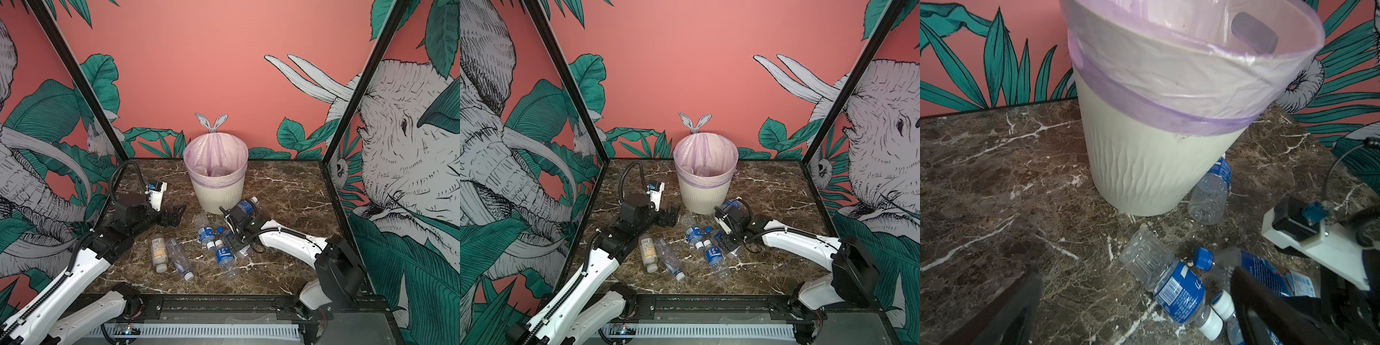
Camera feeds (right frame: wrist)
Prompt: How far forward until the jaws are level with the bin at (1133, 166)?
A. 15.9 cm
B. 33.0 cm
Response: A

